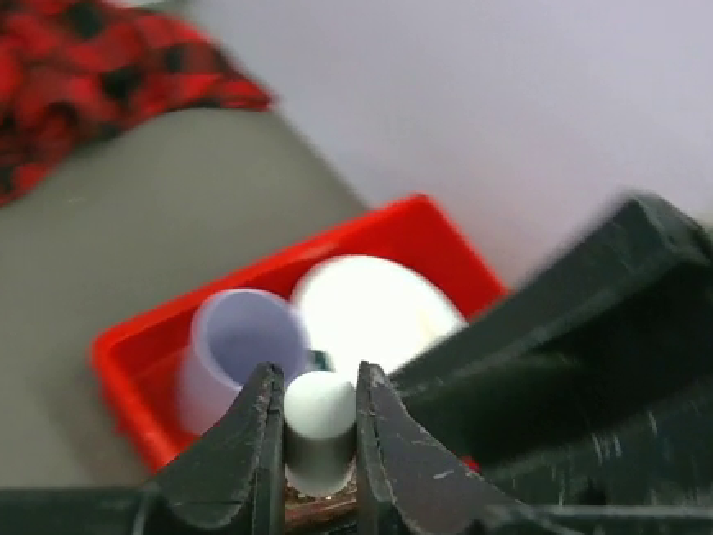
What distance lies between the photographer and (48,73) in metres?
0.556

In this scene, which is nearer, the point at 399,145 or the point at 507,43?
the point at 507,43

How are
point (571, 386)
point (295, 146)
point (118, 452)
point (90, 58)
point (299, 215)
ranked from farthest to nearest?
point (295, 146)
point (299, 215)
point (90, 58)
point (118, 452)
point (571, 386)

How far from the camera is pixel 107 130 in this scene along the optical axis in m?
0.630

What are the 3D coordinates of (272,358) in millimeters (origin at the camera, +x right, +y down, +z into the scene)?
(-68, 73, 510)

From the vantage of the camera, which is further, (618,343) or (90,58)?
(90,58)

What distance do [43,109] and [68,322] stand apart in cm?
19.2

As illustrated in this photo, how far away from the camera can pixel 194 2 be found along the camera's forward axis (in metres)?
0.900

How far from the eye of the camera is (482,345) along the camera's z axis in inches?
6.33

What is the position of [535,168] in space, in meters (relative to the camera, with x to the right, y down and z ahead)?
(0.191, -0.106, 0.704)

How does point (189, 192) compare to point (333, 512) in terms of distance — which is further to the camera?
point (189, 192)

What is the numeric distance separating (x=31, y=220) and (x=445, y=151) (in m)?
0.451

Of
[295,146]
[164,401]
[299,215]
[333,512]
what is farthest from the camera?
[295,146]

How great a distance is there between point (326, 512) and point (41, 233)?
0.519 metres

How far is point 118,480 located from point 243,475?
464 mm

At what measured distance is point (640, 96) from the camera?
61.8cm

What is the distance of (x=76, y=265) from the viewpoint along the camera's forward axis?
576mm

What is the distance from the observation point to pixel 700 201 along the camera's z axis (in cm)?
62.3

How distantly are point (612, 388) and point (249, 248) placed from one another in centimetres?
55.6

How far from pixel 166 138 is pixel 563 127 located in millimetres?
426

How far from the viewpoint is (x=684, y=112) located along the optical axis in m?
0.602

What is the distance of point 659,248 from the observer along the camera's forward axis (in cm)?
14.3

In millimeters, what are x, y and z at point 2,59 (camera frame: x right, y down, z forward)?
(-318, -186, 561)
